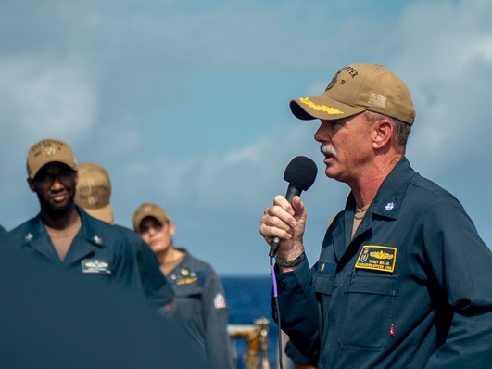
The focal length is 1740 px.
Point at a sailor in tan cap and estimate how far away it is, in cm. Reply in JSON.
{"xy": [384, 264], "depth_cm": 373.4}
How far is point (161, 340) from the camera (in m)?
1.897
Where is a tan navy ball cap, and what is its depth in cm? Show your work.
Position in the image: (359, 95)
Endpoints: (290, 102), (408, 91)
Size in pixels = sqrt((408 - 290)**2 + (102 - 91)**2) = 119 px
Real size ~ 26.9 cm
Depth = focal length * real size / size in pixels = 1740 * 26.9 / 119 = 393.3 cm
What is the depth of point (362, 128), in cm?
392.7
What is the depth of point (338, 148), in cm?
392.5
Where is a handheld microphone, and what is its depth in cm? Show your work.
Position in the image: (296, 184)
Endpoints: (270, 257), (306, 157)
Size in pixels = sqrt((306 - 270)**2 + (257 - 157)**2) = 106 px
Real size ~ 24.6 cm
Depth = focal length * real size / size in pixels = 1740 * 24.6 / 106 = 403.8 cm
